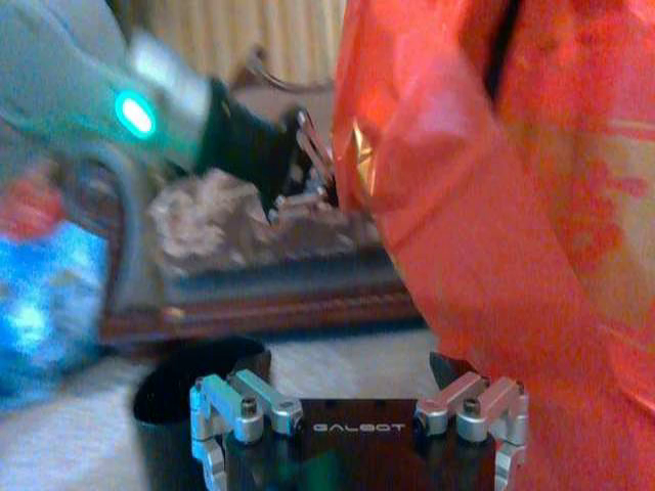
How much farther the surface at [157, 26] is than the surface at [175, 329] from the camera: 1.32 metres.
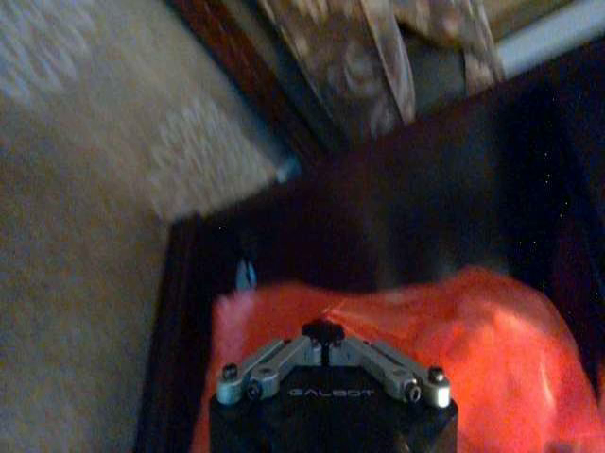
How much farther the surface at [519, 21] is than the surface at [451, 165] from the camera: 1.83 metres.
